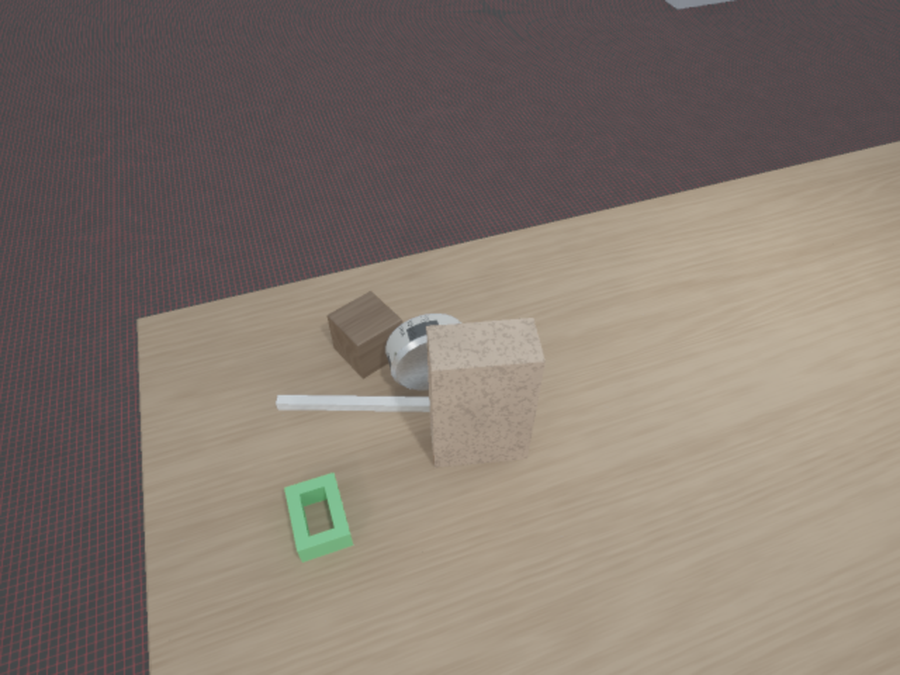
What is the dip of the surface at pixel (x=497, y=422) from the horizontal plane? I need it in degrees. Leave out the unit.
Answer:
90
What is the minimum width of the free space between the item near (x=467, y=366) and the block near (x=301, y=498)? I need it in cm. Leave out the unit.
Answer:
9
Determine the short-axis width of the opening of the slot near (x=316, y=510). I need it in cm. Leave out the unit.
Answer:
2
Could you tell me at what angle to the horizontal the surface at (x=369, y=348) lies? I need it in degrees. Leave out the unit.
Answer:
89
